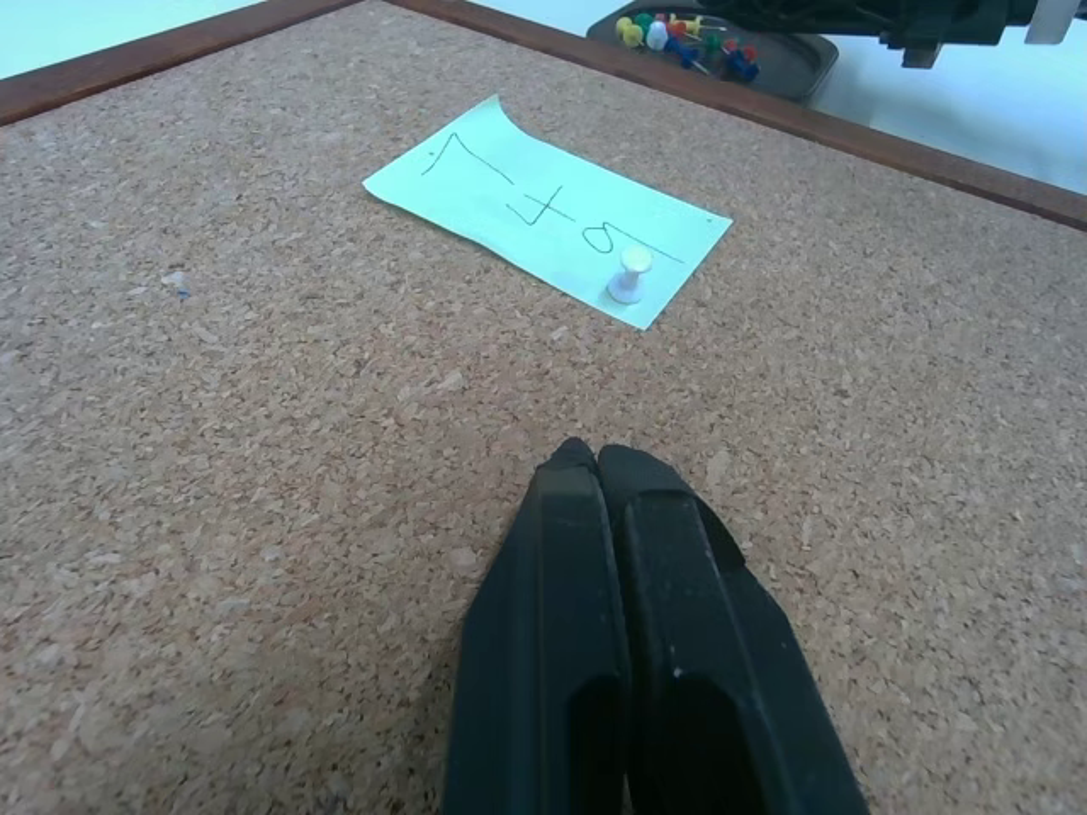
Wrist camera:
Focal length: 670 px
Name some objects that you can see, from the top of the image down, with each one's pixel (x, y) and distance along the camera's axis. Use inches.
1. colorful push pin: [629, 33], 9.8 in
2. colorful push pin: [656, 38], 9.8 in
3. colorful push pin: [687, 55], 9.7 in
4. black tray: [792, 67], 9.9 in
5. colorful push pin: [739, 67], 9.5 in
6. light green paper note: [563, 218], 6.3 in
7. white push pin: [627, 286], 5.6 in
8. cork board: [270, 430], 4.3 in

